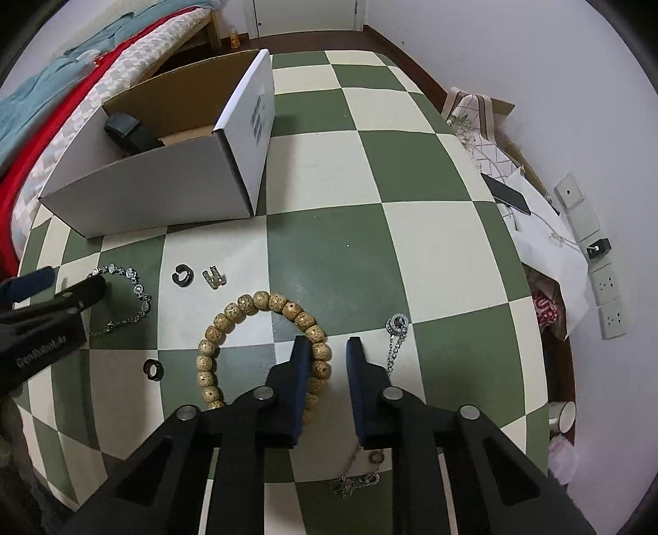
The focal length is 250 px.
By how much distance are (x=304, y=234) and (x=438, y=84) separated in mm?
1239

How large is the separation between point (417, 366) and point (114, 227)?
0.228 meters

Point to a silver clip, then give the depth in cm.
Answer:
[213,277], 13.5 cm

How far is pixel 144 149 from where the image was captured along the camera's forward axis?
0.498 feet

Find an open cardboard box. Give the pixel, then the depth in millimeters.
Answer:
(156, 193), 115 millimeters

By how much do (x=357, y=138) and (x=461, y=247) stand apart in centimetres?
11.4

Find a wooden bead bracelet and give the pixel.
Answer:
(255, 329)

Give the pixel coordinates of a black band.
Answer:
(127, 131)

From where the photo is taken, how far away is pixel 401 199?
15.8 cm

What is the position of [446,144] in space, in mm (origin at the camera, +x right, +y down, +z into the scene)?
(105, -119, 182)

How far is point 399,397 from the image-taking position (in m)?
0.073

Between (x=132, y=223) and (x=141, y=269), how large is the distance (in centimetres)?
3.6

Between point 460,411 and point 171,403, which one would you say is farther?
point 171,403

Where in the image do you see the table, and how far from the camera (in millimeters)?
(411, 173), 167 millimeters

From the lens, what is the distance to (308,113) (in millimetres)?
190

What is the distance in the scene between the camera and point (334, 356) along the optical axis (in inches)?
4.92

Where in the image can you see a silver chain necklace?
(391,362)

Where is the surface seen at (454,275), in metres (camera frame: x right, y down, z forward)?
(0.077, -0.003, 0.141)

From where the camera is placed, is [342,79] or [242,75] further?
[342,79]

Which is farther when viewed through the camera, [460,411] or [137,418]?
[137,418]

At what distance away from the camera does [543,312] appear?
384 mm

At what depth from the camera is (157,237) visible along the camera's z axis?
147 mm

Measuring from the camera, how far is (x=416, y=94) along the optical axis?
210 millimetres
